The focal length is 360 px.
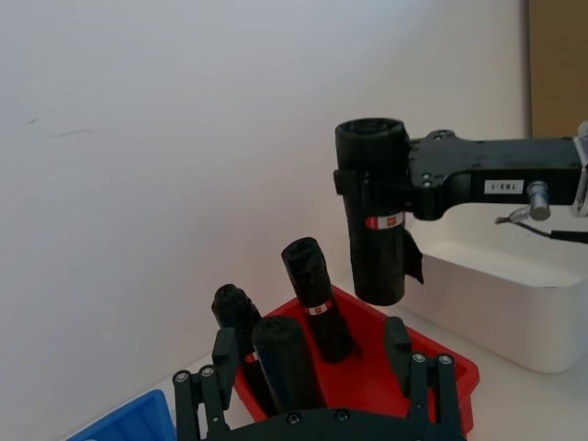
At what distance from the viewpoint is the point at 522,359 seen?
1.196 ft

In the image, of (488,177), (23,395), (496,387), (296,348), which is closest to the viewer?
(488,177)

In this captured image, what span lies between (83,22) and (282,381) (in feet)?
1.408

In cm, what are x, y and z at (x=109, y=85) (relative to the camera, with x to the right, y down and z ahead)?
(-21.9, -15.2, 42.3)

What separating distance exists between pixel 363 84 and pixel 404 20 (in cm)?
13.6

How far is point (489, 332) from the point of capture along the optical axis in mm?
384

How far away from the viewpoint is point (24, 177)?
0.399m

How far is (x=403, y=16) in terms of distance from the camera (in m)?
0.602

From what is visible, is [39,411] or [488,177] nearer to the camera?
[488,177]

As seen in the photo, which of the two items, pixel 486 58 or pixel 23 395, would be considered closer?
pixel 23 395

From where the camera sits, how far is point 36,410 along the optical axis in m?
0.448

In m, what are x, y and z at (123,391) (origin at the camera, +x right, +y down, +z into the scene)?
(-0.239, 0.245, 0.498)

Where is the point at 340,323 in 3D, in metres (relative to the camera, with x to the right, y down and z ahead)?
(0.054, 0.131, 0.436)

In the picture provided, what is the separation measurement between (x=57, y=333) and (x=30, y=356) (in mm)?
38

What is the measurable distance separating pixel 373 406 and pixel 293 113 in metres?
0.398

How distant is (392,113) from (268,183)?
26.1cm

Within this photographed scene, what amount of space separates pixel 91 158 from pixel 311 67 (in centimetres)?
32.8

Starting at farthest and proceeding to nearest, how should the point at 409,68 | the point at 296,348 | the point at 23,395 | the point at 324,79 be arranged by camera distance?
the point at 409,68, the point at 324,79, the point at 23,395, the point at 296,348

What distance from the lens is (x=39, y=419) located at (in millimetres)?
452

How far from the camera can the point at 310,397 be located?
29.4cm

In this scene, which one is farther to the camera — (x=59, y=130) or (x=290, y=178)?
(x=290, y=178)

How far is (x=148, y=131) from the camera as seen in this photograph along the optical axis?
0.452 m

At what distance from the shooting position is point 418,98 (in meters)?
0.650
